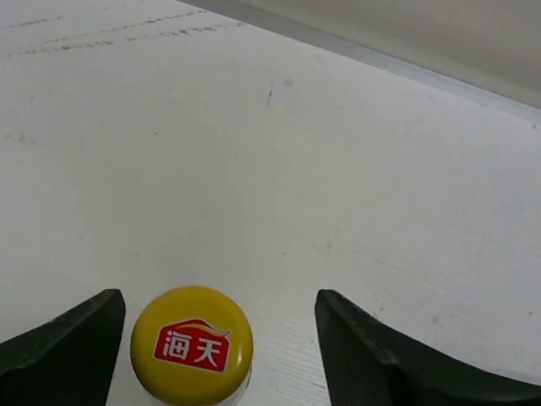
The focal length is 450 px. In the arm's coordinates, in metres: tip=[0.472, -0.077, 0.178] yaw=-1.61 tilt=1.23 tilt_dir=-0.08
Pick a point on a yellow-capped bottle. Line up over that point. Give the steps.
Yellow-capped bottle: at (191, 345)
Spot straight below the gripper: (218, 300)
Offset right in the picture ≈ -0.008 m
Offset up in the picture ≈ -0.018 m
Picture right, in the arm's axes = (cos(yaw), sin(yaw)) = (cos(-1.61), sin(-1.61)) = (-0.039, -0.999)
Picture up, in the arm's axes = (-sin(yaw), cos(yaw)) = (0.999, -0.039)
Move = offset right * picture right + offset up * picture up = -0.008 * (-0.039, -0.999) + (-0.018) * (0.999, -0.039) = (-0.018, 0.009) m
Goal = tip + move = (0.472, -0.077) + (-0.018, 0.009) = (0.454, -0.068) m
Distance to move = sqrt((-0.018)^2 + 0.009^2) = 0.02012 m
Lined up before moving (within 0.02 m)? 0.02012 >= 0.02, so no
